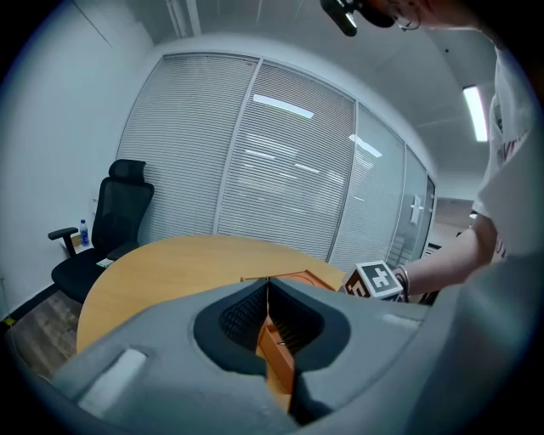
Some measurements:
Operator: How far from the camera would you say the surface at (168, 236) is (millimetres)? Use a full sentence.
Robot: Along the camera's viewing axis, the surface at (168, 236) is 923 mm out.
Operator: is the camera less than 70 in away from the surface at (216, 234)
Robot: Yes
